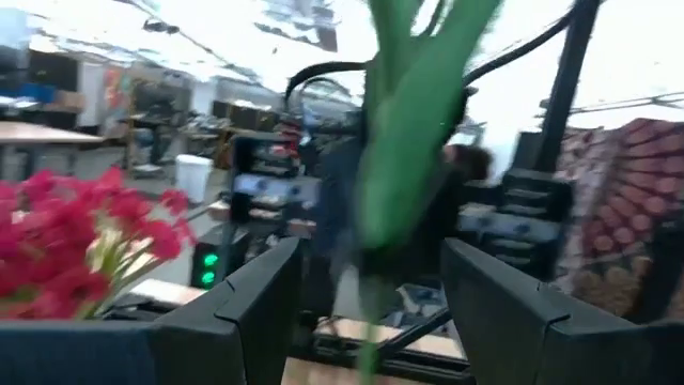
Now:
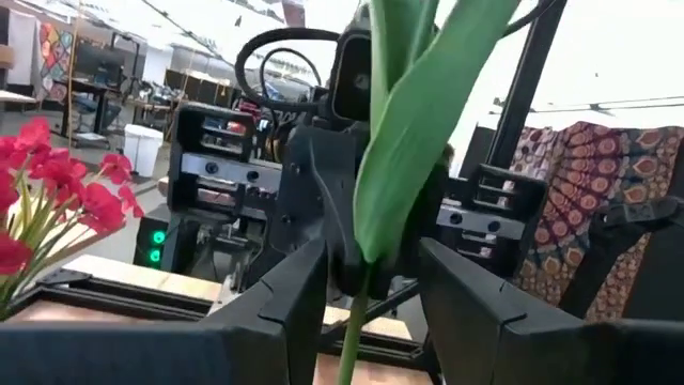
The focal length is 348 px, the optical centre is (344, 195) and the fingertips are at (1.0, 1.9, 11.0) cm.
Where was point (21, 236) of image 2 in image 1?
[101, 269]
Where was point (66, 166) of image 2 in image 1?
[135, 204]
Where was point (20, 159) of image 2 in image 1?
[98, 201]
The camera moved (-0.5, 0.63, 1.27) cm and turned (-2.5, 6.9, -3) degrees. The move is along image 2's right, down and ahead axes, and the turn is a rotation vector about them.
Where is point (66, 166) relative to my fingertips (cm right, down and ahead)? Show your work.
Match in image 1: (135, 204)
Lens distortion: small
Corrected for the turn = (135, 204) rotated by (2.5, -6.9, 3) degrees = (73, 176)
Parallax in y = 176 - 166 = 10 px
Pixels from centre = 176 - 195 = -19 px
Depth = (focal length * move down - pixels from centre * move ahead) / parallax = (348 * 0.63 - (-19) * 1.27) / 10 = (219.24 - (-24.13)) / 10 = 243.37 / 10 = 24.3 cm
Right of the camera ~ -19.7 cm
Down from the camera ~ -2.1 cm
From the fingertips = (right, down, depth) - fingertips = (-19.7, -2.1, 24.3) - (1.0, 1.9, 11.0) = (-20.7, -4.0, 13.3) cm
Between the fingers? no
